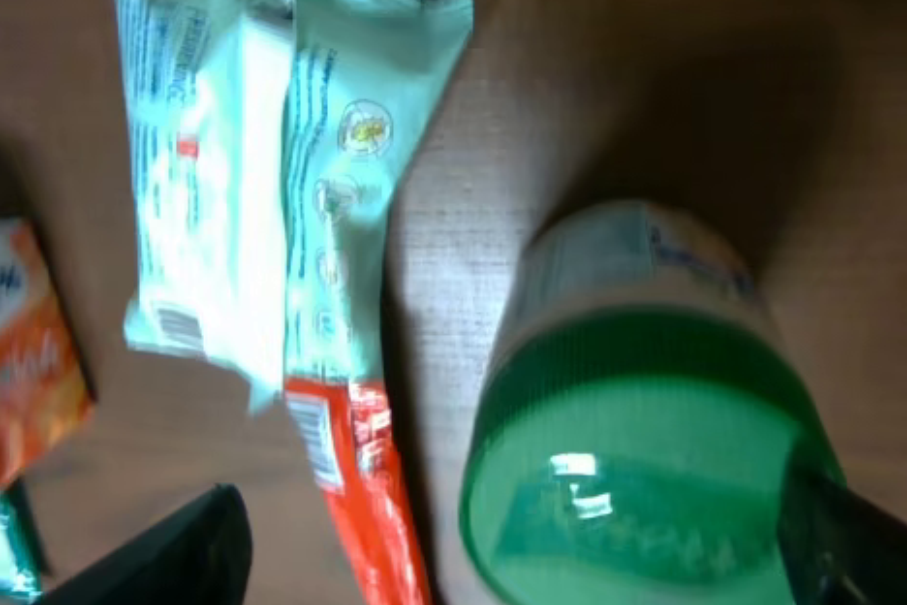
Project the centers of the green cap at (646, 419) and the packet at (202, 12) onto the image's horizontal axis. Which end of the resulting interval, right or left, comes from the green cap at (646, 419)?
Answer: Right.
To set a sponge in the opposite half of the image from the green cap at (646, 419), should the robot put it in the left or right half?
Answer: Left.
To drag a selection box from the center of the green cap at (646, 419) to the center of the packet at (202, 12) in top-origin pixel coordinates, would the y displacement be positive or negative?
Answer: Negative.
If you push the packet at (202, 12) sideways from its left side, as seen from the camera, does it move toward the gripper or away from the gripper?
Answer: Toward the gripper.
